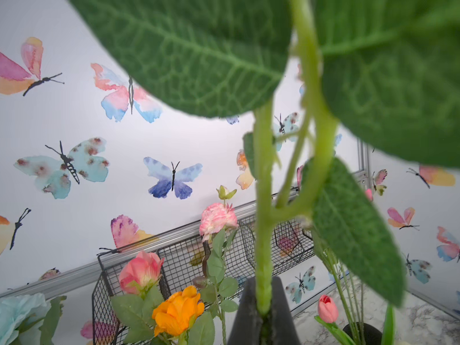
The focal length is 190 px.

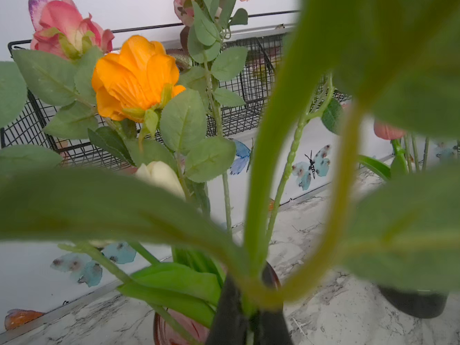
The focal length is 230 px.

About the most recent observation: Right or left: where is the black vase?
right
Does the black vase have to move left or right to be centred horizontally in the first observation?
left
